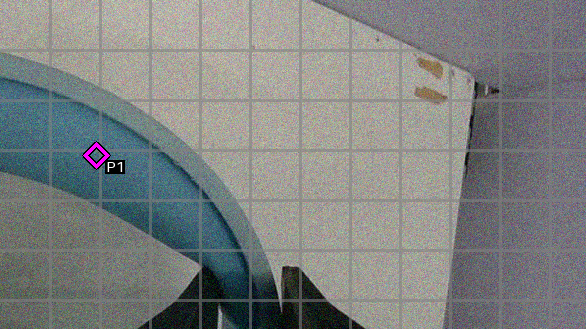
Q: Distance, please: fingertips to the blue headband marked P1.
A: 0.061m
